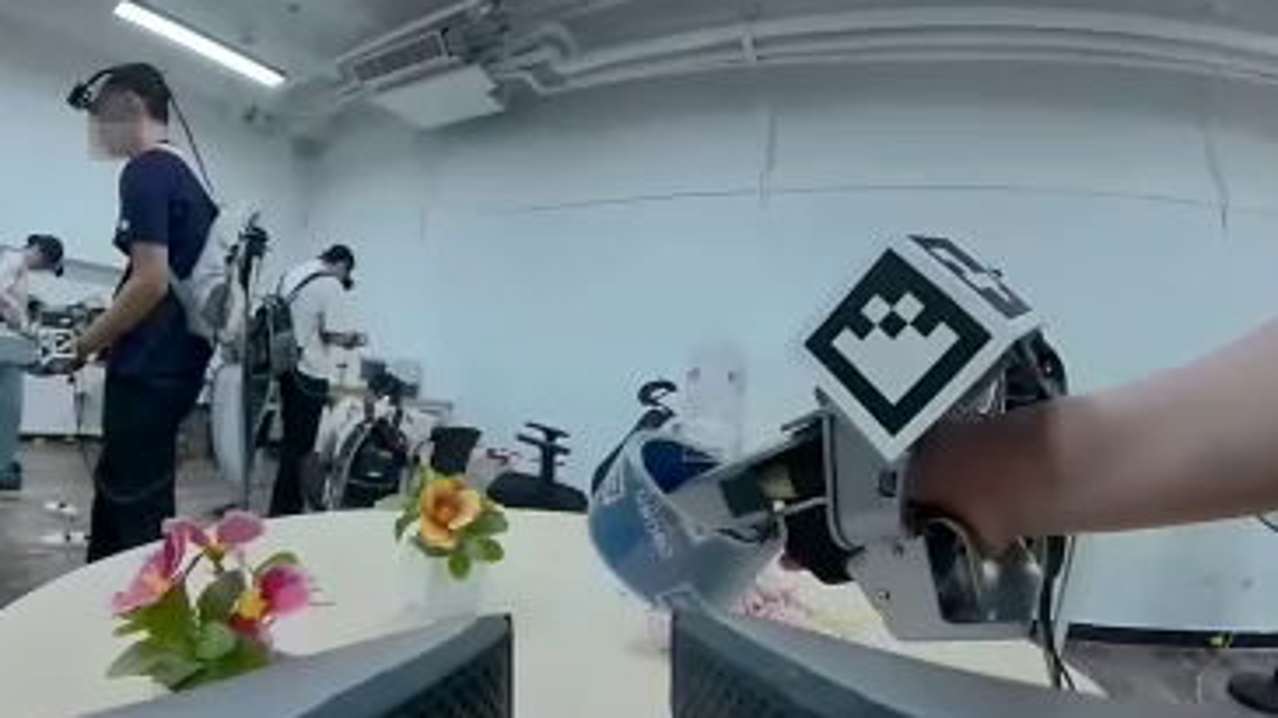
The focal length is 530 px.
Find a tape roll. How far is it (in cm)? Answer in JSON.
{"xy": [677, 565], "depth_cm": 23.6}
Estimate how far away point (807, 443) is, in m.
0.23
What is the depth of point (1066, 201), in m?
2.17
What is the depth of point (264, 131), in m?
4.57
